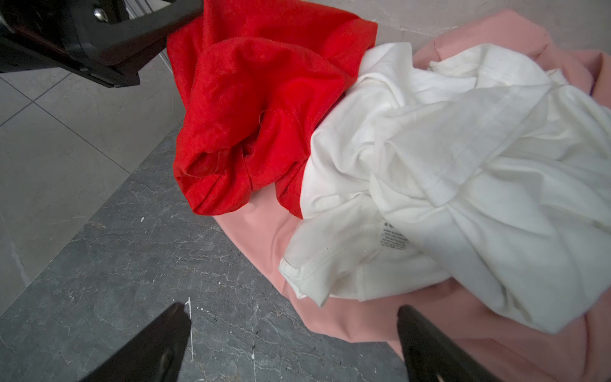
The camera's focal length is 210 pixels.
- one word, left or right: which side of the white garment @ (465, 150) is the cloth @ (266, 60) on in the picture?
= left
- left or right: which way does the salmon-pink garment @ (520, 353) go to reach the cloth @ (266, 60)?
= left
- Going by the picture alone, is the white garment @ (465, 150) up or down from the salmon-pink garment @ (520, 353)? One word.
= up
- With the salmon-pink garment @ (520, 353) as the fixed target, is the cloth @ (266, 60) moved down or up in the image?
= down
